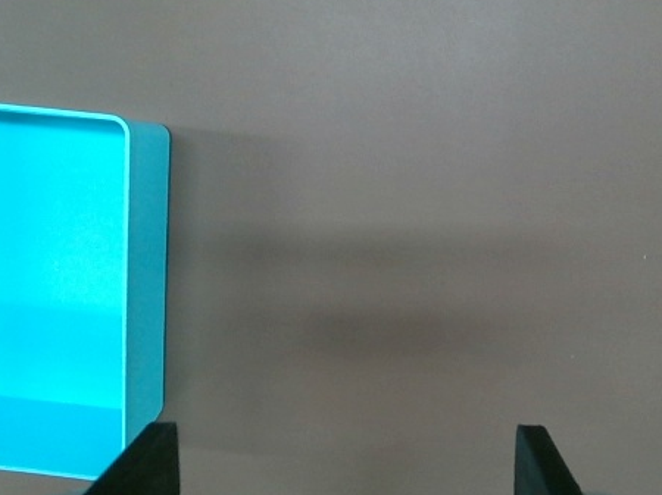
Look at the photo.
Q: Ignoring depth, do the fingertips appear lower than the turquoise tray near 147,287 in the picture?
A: yes
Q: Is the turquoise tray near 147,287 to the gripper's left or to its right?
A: left
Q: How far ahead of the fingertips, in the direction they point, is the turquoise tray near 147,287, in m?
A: 0.35
